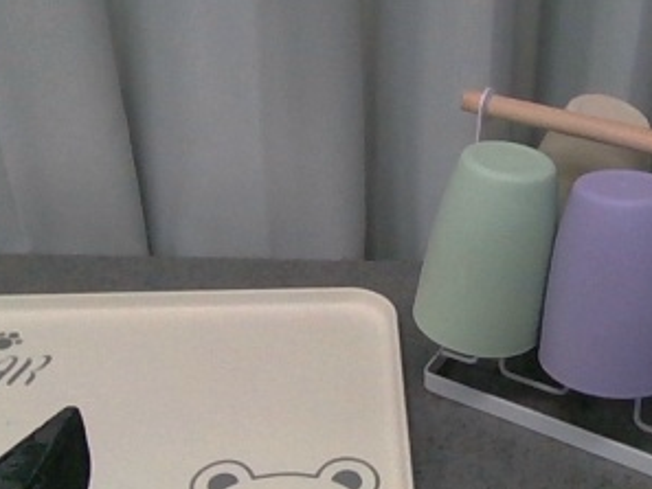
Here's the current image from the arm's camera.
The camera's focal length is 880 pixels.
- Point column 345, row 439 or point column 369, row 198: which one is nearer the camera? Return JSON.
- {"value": "point column 345, row 439"}
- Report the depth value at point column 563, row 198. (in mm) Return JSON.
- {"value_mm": 504}
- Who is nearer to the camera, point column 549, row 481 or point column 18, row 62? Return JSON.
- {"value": "point column 549, row 481"}
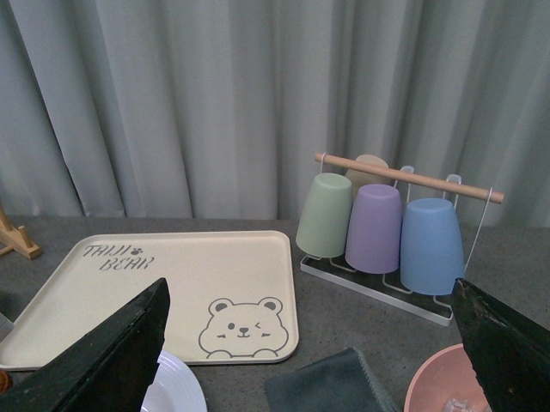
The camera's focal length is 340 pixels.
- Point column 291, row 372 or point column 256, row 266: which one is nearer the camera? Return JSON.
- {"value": "point column 291, row 372"}
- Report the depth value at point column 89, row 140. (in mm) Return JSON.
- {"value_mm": 617}
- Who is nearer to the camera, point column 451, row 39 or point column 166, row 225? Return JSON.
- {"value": "point column 451, row 39"}
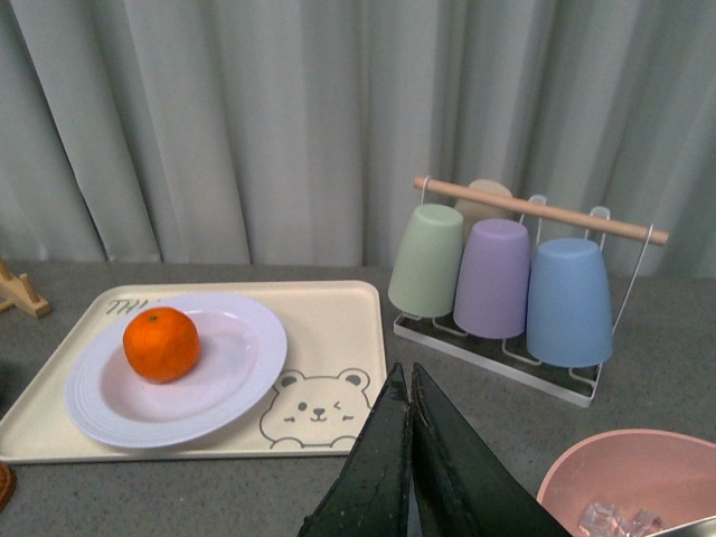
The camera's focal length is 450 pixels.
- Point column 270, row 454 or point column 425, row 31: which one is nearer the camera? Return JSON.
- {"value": "point column 270, row 454"}
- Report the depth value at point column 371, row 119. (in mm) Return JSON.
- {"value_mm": 598}
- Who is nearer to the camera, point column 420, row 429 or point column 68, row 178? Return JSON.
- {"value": "point column 420, row 429"}
